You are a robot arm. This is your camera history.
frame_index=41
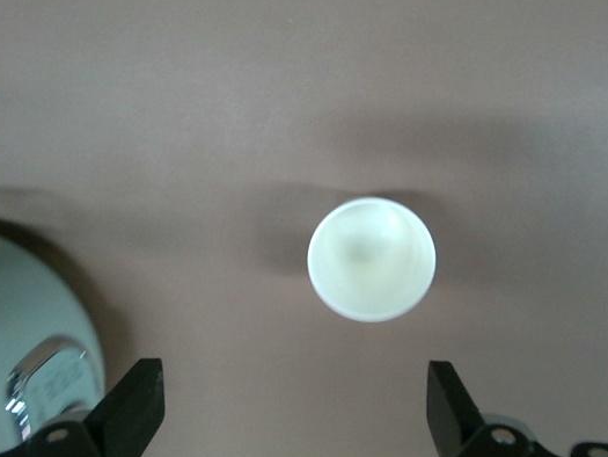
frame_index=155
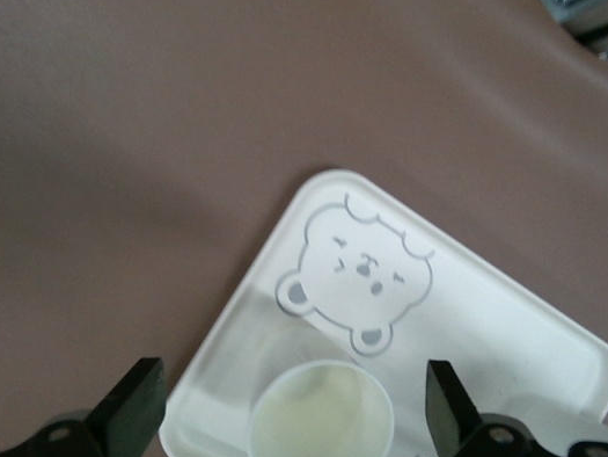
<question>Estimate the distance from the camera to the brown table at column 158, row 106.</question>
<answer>27.8 centimetres</answer>
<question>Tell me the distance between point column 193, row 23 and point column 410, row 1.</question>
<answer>14.5 centimetres</answer>
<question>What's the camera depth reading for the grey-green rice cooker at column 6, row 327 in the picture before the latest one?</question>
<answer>29.8 centimetres</answer>
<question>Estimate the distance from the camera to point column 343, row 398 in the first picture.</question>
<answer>38.6 centimetres</answer>
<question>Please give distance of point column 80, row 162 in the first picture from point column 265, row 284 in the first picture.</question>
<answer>17.6 centimetres</answer>
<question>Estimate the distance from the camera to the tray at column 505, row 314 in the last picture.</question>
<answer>33.5 centimetres</answer>
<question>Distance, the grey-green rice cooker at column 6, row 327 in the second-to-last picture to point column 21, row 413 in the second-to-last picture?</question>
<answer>5.5 centimetres</answer>
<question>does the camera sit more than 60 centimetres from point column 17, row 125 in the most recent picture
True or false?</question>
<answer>false</answer>
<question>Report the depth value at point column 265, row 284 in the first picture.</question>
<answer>37.0 centimetres</answer>
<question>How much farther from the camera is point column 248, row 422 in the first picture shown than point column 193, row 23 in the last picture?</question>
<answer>12.3 centimetres</answer>
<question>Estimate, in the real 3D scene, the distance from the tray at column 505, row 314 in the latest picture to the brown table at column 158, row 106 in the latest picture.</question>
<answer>28.7 centimetres</answer>
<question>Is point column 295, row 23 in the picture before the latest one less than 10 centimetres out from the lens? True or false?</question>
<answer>false</answer>
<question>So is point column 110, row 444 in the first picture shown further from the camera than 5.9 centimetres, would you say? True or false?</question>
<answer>true</answer>
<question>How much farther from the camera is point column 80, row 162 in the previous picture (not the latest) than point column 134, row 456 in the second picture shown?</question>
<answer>22.7 centimetres</answer>
